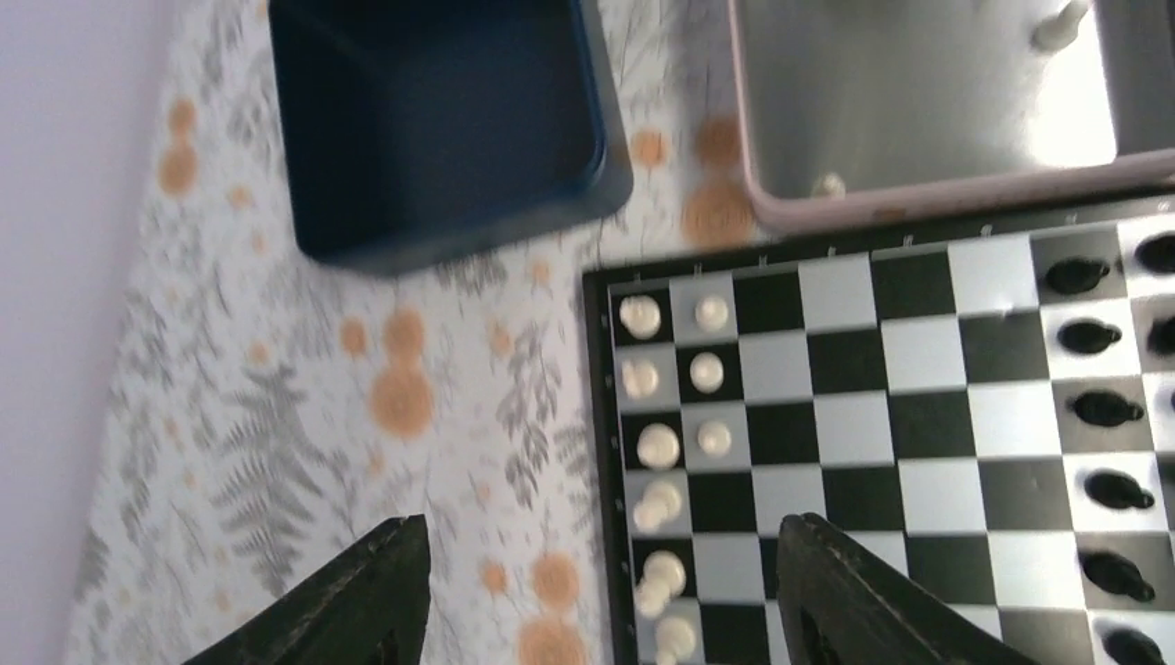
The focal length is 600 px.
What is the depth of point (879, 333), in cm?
27.7
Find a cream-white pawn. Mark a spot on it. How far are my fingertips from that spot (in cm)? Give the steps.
Where the fingertips would meet: pixel (601, 547), depth: about 9.5 cm
Cream-white pawn: pixel (658, 446), depth: about 30.2 cm
Ahead = object depth - fingertip depth = 30.2 - 9.5 = 20.7 cm
Right of the fingertips: about 3.3 cm
Down from the fingertips: about 2.4 cm
Distance = sqrt(ahead^2 + right^2 + down^2) = sqrt(20.7^2 + 3.3^2 + 2.4^2) = 21.1 cm
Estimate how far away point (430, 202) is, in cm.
37.6
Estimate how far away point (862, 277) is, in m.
0.28
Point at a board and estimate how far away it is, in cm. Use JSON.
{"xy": [891, 401], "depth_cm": 27.3}
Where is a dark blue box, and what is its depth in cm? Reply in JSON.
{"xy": [455, 132], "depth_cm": 37.4}
